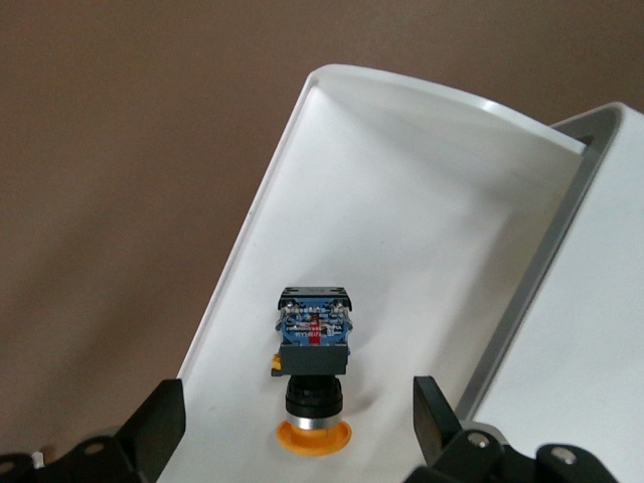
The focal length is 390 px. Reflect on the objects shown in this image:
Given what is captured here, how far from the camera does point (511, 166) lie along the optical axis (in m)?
0.176

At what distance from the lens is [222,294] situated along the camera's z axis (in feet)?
0.678

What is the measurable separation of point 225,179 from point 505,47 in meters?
0.329

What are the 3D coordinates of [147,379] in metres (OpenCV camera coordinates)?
(-0.201, 0.155, 0.439)

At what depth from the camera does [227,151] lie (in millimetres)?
417

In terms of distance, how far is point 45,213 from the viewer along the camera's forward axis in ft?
1.382

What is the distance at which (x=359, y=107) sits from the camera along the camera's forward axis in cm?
19.1

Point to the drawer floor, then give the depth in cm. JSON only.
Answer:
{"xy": [403, 200], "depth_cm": 21.0}

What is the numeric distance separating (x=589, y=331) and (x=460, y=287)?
0.236 feet

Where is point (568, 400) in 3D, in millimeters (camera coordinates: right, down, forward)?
(93, 60, 147)

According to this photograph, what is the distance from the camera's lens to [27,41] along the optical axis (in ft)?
1.326

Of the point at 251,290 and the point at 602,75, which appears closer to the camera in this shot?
the point at 251,290

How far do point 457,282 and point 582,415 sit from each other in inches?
3.26

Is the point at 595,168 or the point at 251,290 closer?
the point at 595,168

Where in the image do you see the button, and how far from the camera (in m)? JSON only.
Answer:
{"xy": [313, 348], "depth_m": 0.193}

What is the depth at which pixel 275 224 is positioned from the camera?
8.10 inches

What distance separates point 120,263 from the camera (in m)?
0.427

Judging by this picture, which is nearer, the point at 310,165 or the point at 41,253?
the point at 310,165

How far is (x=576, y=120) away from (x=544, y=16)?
1.102ft
